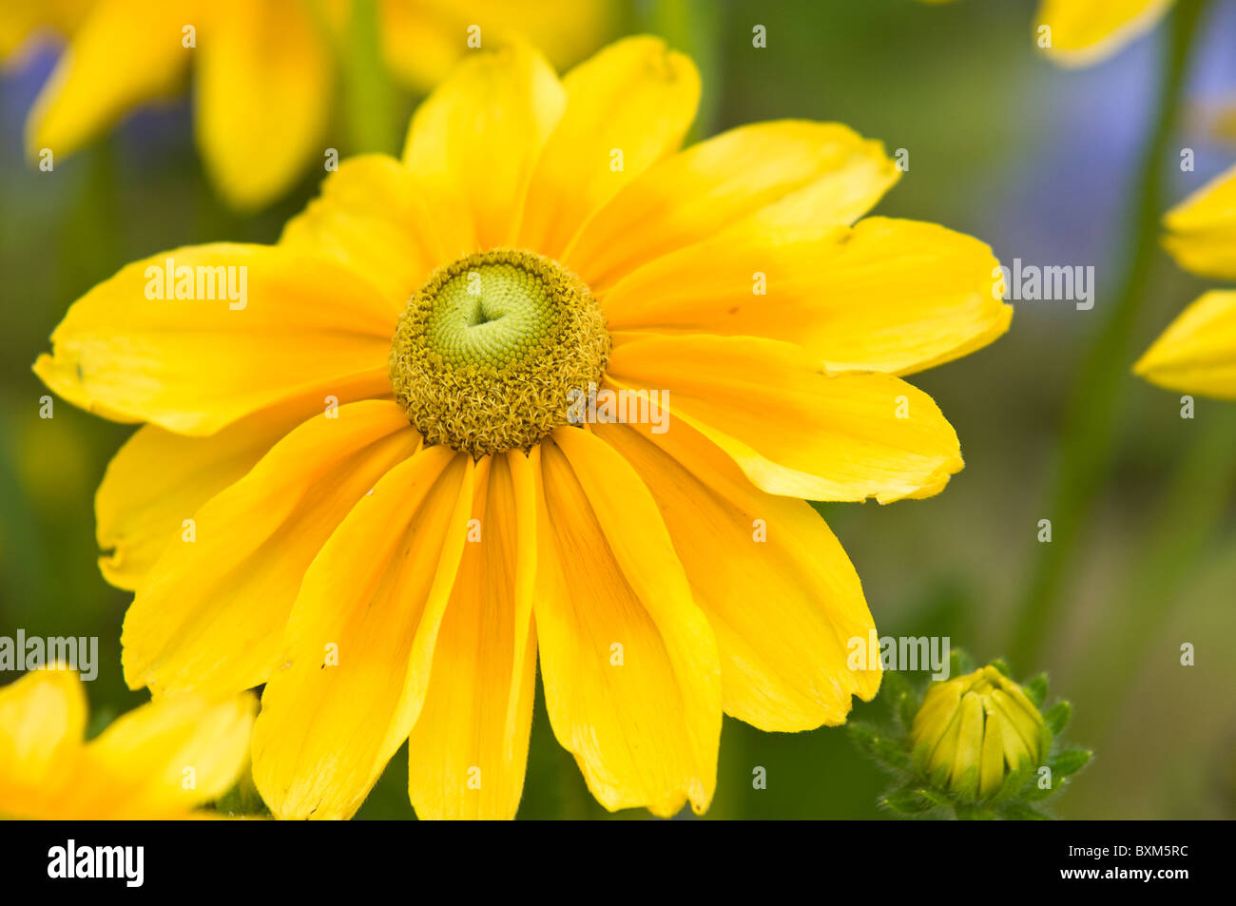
Q1. Along the viewing direction, how far away is the yellow petal located at (x=827, y=292) in inches? Roughly is fine.
A1. approx. 8 inches

Q2. Where along the depth axis is the point at (x=838, y=239), counting from the camera in inches? Roughly is fine.
A2. approx. 8 inches

Q3. Let me know the depth of the ring of pollen. Give it in inches. Roughly is fine.
A3. approx. 8 inches

Q4. What is the Euclidean distance between the yellow petal located at (x=827, y=292) and the point at (x=318, y=696) in inches? Roughly is fine.
A4. approx. 3 inches

